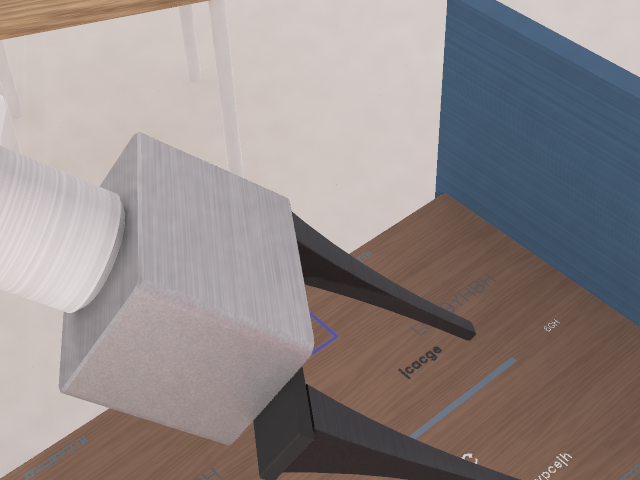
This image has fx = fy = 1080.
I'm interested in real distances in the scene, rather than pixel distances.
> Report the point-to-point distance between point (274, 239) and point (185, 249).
1.7 in
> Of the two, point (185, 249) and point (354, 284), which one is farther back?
Point (354, 284)
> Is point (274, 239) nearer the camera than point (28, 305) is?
Yes
